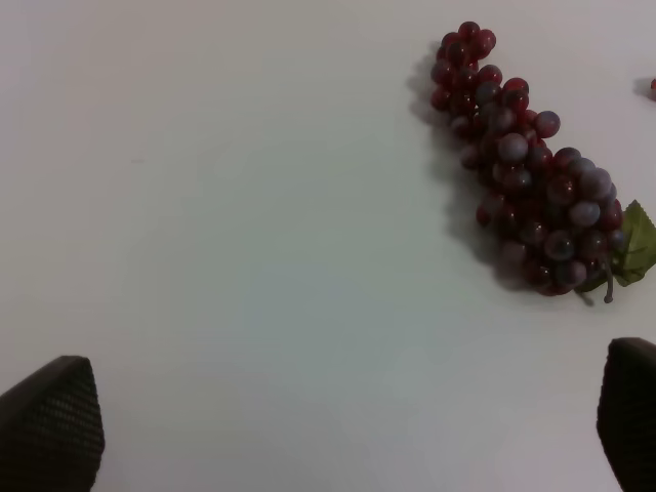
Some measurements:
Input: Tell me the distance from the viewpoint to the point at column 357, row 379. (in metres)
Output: 0.379 metres
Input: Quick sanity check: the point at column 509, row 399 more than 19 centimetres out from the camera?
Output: yes
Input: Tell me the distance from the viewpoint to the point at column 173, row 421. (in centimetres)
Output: 35.8 centimetres
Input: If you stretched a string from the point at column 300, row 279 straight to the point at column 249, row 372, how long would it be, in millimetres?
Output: 71 millimetres
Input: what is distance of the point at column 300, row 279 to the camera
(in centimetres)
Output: 41.2 centimetres
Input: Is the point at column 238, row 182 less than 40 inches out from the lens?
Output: yes
